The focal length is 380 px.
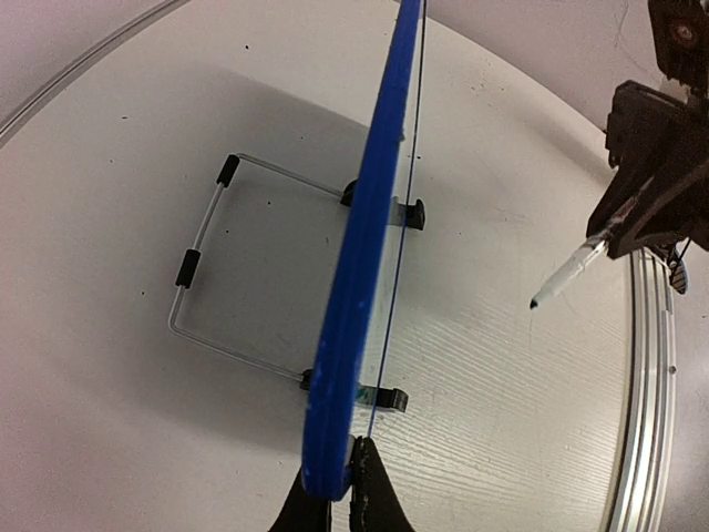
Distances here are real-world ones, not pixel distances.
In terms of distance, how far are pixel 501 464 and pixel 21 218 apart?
0.45m

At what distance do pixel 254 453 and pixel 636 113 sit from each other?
30.5 cm

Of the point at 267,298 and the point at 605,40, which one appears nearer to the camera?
the point at 267,298

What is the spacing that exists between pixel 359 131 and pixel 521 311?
23.6 cm

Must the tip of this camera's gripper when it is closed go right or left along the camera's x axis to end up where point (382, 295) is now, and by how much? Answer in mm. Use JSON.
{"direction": "right", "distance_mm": 29}

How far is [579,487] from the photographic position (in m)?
0.26

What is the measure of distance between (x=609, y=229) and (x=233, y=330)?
234mm

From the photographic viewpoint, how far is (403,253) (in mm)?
316

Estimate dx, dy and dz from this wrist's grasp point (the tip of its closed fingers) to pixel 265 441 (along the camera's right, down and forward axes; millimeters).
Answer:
(-53, 68, 131)

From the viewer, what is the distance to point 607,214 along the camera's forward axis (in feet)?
0.47

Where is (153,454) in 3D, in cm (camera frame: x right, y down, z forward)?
(-12.4, 12.6, 20.0)

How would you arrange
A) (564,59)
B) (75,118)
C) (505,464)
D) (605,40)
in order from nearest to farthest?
(505,464) < (75,118) < (605,40) < (564,59)

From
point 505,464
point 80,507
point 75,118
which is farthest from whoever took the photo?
point 75,118

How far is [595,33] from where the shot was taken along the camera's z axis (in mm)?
453

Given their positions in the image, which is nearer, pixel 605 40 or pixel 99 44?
pixel 99 44

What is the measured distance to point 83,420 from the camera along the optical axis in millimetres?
194

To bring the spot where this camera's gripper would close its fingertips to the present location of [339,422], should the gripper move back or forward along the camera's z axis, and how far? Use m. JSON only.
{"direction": "back", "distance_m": 0.047}

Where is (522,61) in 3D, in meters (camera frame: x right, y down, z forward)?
(0.315, -0.351, 0.558)

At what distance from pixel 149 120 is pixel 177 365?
0.744 feet

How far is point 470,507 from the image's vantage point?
0.24 m

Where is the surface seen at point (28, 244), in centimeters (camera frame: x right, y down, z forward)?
(-25.3, -1.2, 22.8)

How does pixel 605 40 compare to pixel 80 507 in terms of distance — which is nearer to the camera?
pixel 80 507

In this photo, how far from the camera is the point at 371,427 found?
24.7 centimetres

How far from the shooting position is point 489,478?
0.25 metres

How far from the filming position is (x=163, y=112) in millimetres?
313

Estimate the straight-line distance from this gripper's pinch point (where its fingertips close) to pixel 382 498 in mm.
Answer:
30

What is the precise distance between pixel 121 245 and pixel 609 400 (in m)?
0.48
